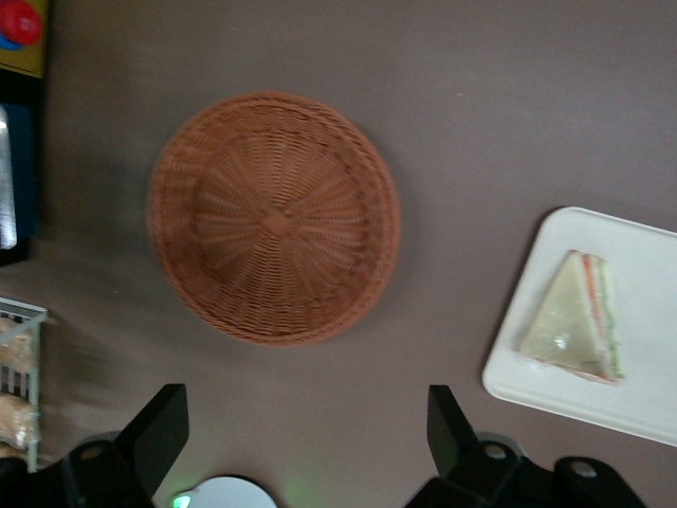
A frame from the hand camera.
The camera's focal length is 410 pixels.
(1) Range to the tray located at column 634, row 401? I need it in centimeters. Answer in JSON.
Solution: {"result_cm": 53.2}
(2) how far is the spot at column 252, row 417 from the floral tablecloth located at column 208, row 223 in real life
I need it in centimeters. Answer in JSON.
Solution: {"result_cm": null}
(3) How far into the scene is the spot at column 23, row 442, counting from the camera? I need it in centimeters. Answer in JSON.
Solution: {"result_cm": 60.8}
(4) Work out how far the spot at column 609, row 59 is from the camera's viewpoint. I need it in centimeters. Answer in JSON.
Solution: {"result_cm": 43.3}
